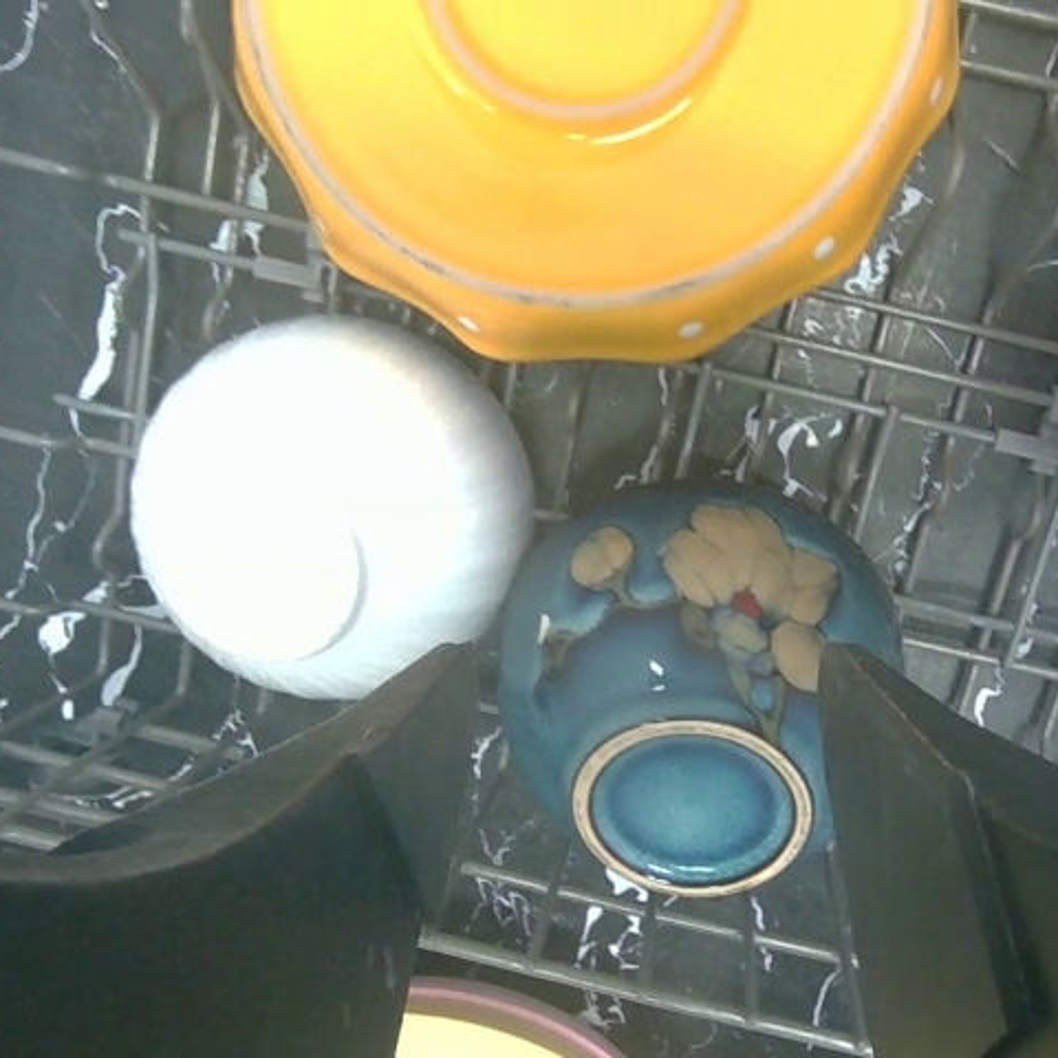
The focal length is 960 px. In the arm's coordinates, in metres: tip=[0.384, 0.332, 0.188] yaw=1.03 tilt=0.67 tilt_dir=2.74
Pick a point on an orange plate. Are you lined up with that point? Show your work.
Orange plate: at (596, 170)
Going straight down, the gripper lands at: (686, 533)
Offset right in the image ≈ -0.023 m
Offset up in the image ≈ 0.089 m
Image right, in the arm's axes = (cos(yaw), sin(yaw)) = (cos(1.03), sin(1.03)) = (0.515, 0.857)
Image up, in the arm's axes = (-sin(yaw), cos(yaw)) = (-0.857, 0.515)
Move = offset right * image right + offset up * image up = -0.023 * (0.515, 0.857) + 0.089 * (-0.857, 0.515) = (-0.088, 0.026) m
New position = tip + move = (0.384, 0.332) + (-0.088, 0.026) = (0.296, 0.358) m
Distance to move = sqrt((-0.088)^2 + 0.026^2) = 0.092 m
Lined up (within 0.02 m)? 0.092 >= 0.02, so no
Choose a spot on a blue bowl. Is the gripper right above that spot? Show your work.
Blue bowl: at (686, 594)
Going straight down, the gripper lands at: (686, 533)
Offset right in the image ≈ 0.001 m
Offset up in the image ≈ -0.013 m
Image right, in the arm's axes = (cos(yaw), sin(yaw)) = (cos(1.03), sin(1.03)) = (0.515, 0.857)
Image up, in the arm's axes = (-sin(yaw), cos(yaw)) = (-0.857, 0.515)
Move = offset right * image right + offset up * image up = 0.001 * (0.515, 0.857) + (-0.013) * (-0.857, 0.515) = (0.012, -0.006) m
New position = tip + move = (0.384, 0.332) + (0.012, -0.006) = (0.396, 0.326) m
Distance to move = sqrt(0.012^2 + (-0.006)^2) = 0.013 m
Lined up (within 0.02 m)? 0.013 < 0.02, so yes
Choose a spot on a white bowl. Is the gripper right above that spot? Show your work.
White bowl: at (329, 474)
Going straight down, the gripper lands at: (686, 533)
Offset right in the image ≈ -0.090 m
Offset up in the image ≈ 0.015 m
Image right, in the arm's axes = (cos(yaw), sin(yaw)) = (cos(1.03), sin(1.03)) = (0.515, 0.857)
Image up, in the arm's axes = (-sin(yaw), cos(yaw)) = (-0.857, 0.515)
Move = offset right * image right + offset up * image up = -0.090 * (0.515, 0.857) + 0.015 * (-0.857, 0.515) = (-0.059, -0.069) m
New position = tip + move = (0.384, 0.332) + (-0.059, -0.069) = (0.325, 0.263) m
Distance to move = sqrt((-0.059)^2 + (-0.069)^2) = 0.091 m
Lined up (within 0.02 m)? 0.091 >= 0.02, so no
